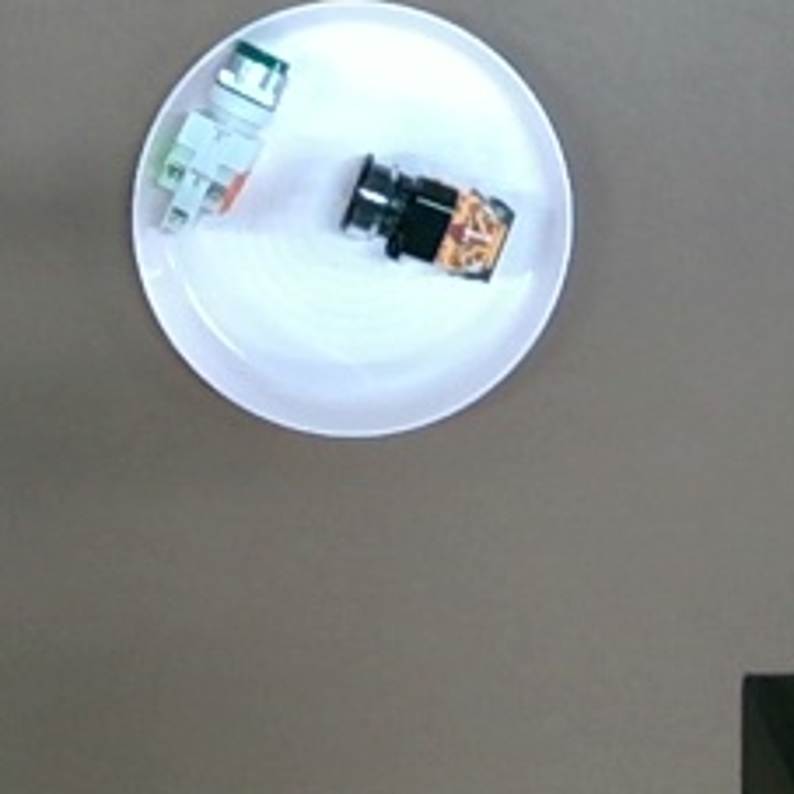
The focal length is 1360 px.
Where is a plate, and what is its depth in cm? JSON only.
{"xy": [334, 337], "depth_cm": 59.1}
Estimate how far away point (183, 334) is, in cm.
57.8
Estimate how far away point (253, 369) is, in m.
0.588
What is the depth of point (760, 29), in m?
0.584
